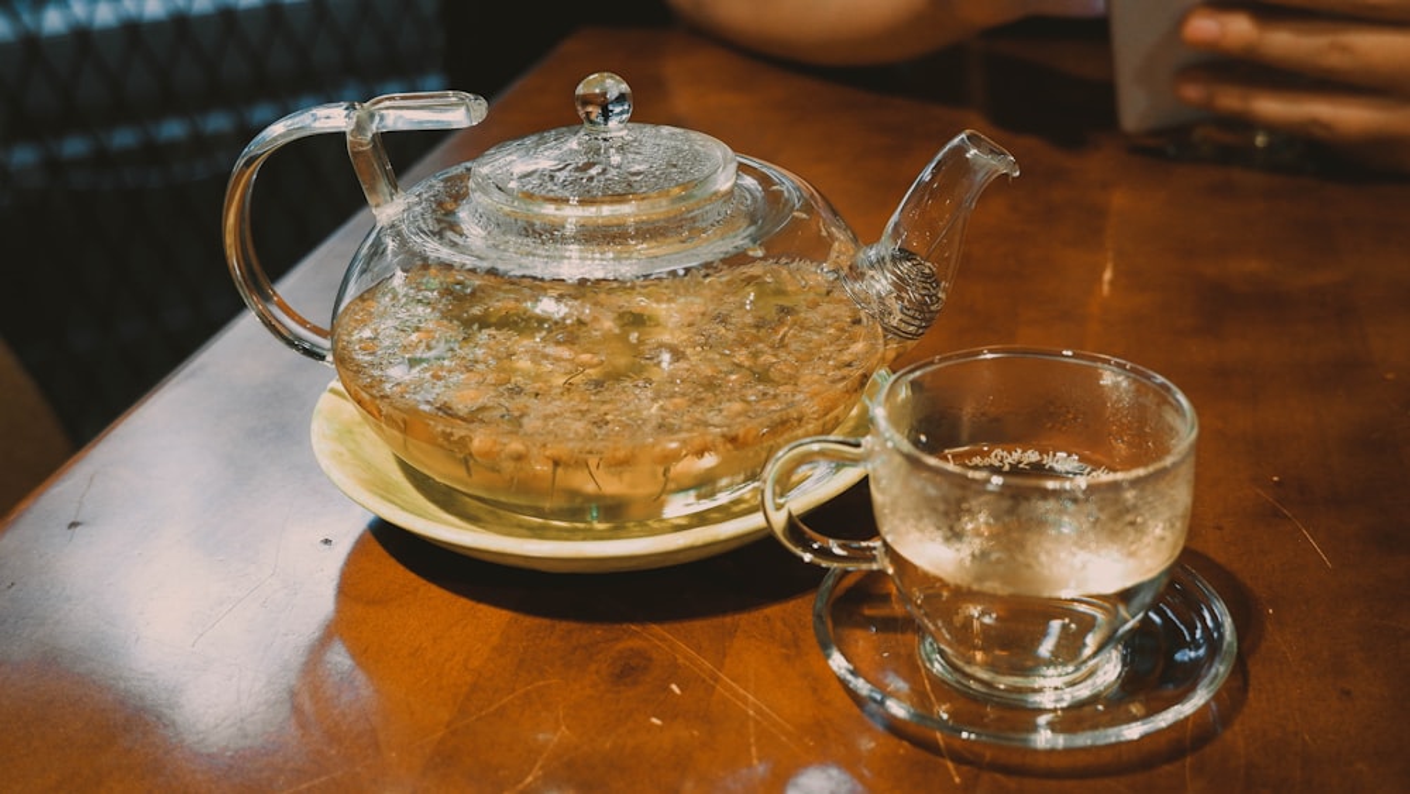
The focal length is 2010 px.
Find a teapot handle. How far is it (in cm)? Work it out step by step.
Pixel: (365, 168)
Edges: (241, 295), (427, 92)
Size in pixels = √((427 - 241)² + (295 - 92)²) = 275 px
True size ≈ 7.9 cm
Distance from the camera = focal length × true size / size in pixels = 2010 × 7.9 / 275 = 57.7 cm
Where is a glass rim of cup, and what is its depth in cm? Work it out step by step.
Pixel: (1051, 356)
Edges: (870, 406), (1197, 426)
Size in pixels = √((1197 - 870)² + (426 - 406)²) = 328 px
True size ≈ 7.8 cm
Distance from the camera = focal length × true size / size in pixels = 2010 × 7.8 / 328 = 47.8 cm
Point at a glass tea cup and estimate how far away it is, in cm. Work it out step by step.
Pixel: (1015, 512)
Edges: (762, 495), (1185, 525)
Size in pixels = √((1185 - 762)² + (525 - 495)²) = 424 px
True size ≈ 10.1 cm
Distance from the camera = focal length × true size / size in pixels = 2010 × 10.1 / 424 = 47.9 cm
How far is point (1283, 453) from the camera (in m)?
0.589
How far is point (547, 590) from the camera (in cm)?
53.7
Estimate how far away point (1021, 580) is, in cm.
45.9
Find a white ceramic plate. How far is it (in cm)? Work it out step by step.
Pixel: (532, 533)
Edges: (329, 478), (849, 487)
Size in pixels = √((849 - 329)² + (487 - 478)²) = 520 px
True size ≈ 14.0 cm
Distance from the camera = focal length × true size / size in pixels = 2010 × 14.0 / 520 = 54.1 cm
